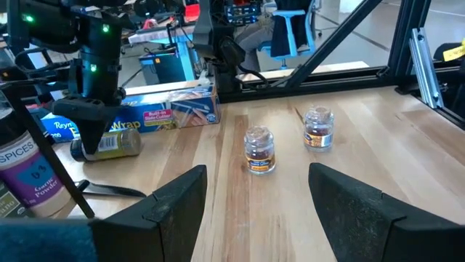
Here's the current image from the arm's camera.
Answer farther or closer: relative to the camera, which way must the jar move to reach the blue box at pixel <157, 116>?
Farther.
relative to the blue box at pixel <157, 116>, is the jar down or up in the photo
Down.
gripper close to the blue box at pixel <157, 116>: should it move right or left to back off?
Right.
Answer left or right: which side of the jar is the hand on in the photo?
Right.
